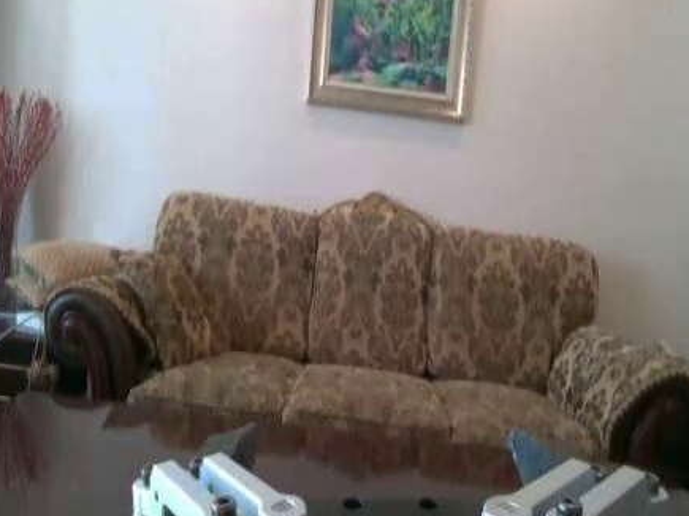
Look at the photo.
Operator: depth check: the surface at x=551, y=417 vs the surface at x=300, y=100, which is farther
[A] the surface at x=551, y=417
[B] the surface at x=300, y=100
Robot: B
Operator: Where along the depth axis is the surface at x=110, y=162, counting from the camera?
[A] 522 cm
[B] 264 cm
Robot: B
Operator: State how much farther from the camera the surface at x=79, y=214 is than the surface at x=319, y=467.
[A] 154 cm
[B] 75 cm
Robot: A
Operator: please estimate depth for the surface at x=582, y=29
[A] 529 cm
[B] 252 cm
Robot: B
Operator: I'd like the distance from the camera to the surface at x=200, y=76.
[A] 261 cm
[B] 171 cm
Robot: A
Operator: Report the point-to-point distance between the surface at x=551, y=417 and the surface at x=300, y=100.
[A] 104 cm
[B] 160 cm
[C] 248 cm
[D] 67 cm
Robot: B
